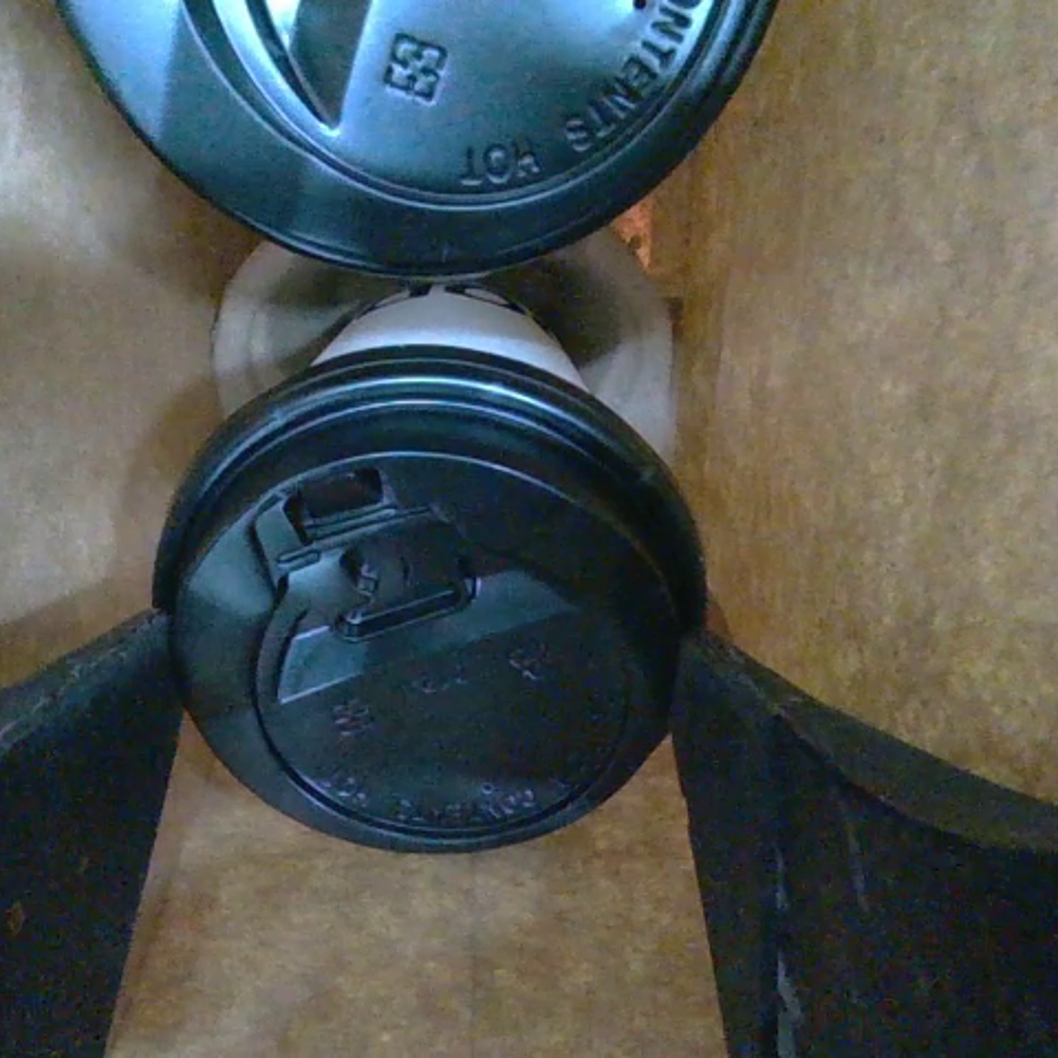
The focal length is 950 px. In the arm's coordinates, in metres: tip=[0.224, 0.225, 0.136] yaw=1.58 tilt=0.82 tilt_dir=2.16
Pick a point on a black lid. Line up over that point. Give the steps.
Black lid: at (428, 583)
Spot straight below the gripper: (424, 637)
Offset right in the image ≈ -0.007 m
Offset up in the image ≈ 0.018 m
Image right, in the arm's axes = (cos(yaw), sin(yaw)) = (cos(1.58), sin(1.58)) = (-0.009, 1.000)
Image up, in the arm's axes = (-sin(yaw), cos(yaw)) = (-1.000, -0.009)
Move = offset right × image right + offset up × image up = -0.007 × (-0.009, 1.000) + 0.018 × (-1.000, -0.009) = (-0.018, -0.007) m
New position = tip + move = (0.224, 0.225) + (-0.018, -0.007) = (0.206, 0.218) m
Distance to move = √((-0.018)² + (-0.007)²) = 0.019 m
Lined up to begin with (within 0.02 m)? 0.019 < 0.02, so yes
